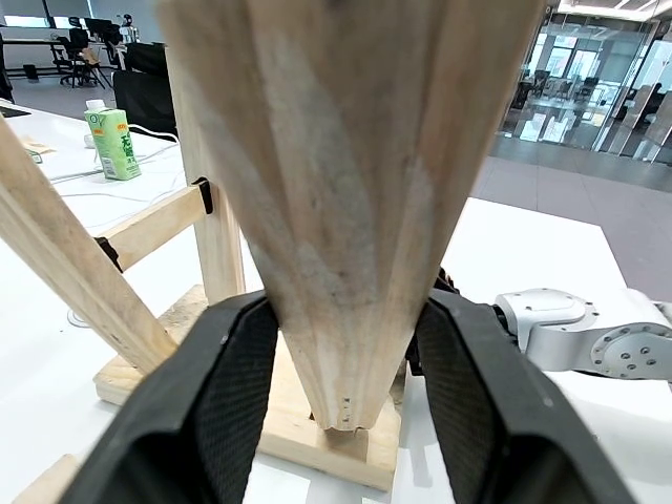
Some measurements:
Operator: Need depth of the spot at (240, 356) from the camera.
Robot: Approximately 69 mm.
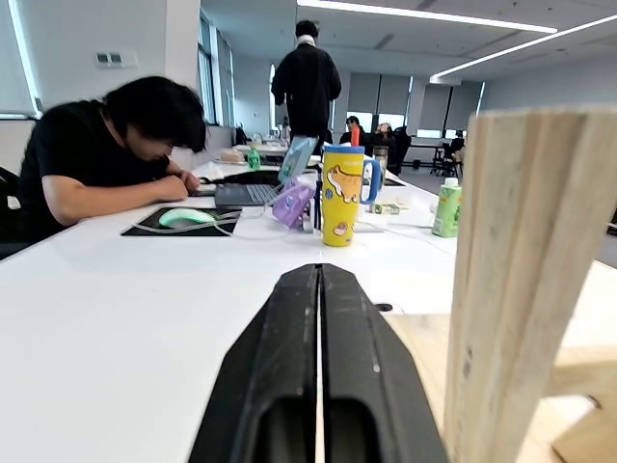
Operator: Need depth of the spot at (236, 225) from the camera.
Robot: Approximately 754 mm.
